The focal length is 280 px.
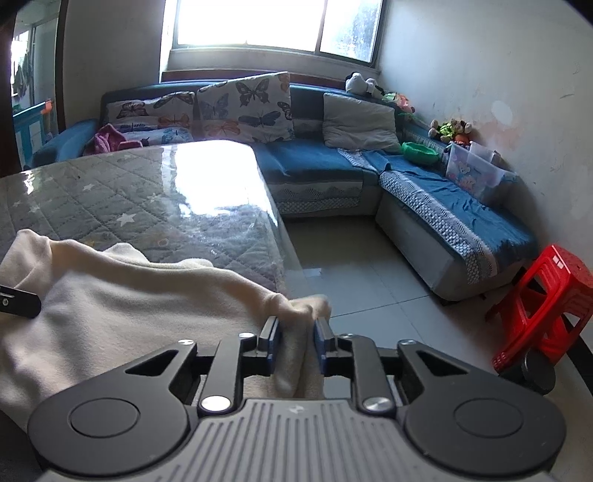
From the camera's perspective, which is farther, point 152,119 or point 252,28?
point 252,28

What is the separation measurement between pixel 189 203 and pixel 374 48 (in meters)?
3.094

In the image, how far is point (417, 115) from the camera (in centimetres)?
203.2

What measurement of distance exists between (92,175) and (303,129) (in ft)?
5.539

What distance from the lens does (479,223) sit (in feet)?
3.684

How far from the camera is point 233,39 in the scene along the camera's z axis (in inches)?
76.41

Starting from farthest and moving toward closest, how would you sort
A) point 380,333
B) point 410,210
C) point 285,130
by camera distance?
1. point 285,130
2. point 410,210
3. point 380,333

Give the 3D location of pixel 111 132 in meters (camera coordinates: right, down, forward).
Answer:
(-1.040, -0.691, 1.166)

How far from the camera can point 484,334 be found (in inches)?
42.03

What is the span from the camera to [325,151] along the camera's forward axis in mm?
1621

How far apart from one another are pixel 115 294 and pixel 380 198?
5.094 ft

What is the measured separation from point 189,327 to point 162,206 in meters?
0.204

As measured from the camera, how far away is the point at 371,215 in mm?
1606

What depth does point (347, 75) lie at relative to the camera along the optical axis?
2.334 m

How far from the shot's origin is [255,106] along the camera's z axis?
156.4cm

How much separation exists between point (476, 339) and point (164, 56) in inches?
103.68

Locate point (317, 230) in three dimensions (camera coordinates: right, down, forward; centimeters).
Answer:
(11.2, -14.7, 153.9)

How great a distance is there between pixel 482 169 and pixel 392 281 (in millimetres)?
890

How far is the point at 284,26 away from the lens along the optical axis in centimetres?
196.4

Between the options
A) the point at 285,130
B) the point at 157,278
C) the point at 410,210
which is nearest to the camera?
the point at 157,278

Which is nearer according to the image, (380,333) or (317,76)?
(380,333)

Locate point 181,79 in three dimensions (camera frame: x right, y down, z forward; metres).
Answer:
(-0.907, -1.383, 1.693)

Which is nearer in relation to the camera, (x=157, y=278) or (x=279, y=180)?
(x=157, y=278)
